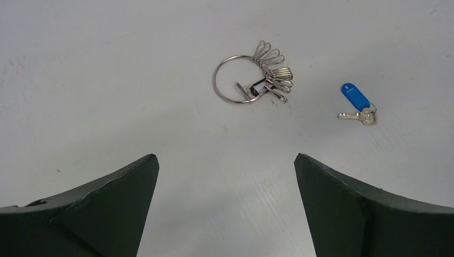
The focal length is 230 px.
Does the blue key located at (x=352, y=93) lie left or right of the jaws?
right
After going 300 mm forward, am I still short of the blue key located at (x=352, y=93)? (yes/no)
no
